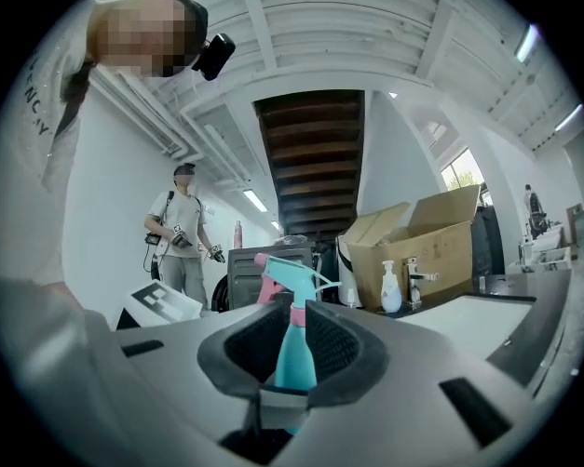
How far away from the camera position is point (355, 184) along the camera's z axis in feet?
6.20

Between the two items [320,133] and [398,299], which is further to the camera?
[320,133]

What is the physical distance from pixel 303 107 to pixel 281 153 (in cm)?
60.5

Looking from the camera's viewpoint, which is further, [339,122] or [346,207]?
[346,207]

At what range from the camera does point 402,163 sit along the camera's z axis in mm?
1017

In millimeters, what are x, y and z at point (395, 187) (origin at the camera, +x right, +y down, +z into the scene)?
(1070, -479, 1222)

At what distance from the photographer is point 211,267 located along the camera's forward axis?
2.23 meters

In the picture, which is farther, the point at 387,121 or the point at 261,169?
the point at 261,169

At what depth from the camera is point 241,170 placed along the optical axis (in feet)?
7.37

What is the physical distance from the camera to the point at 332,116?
1356 millimetres

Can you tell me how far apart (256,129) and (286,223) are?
151.3 cm

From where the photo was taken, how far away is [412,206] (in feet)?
3.31

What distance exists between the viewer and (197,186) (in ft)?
6.60

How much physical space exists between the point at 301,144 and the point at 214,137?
1.10 m

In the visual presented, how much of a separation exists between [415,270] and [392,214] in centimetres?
26.5

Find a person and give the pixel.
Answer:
[183, 244]

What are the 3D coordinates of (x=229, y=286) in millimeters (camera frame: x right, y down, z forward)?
(-367, 315, 757)

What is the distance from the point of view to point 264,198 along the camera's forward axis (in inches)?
141.50
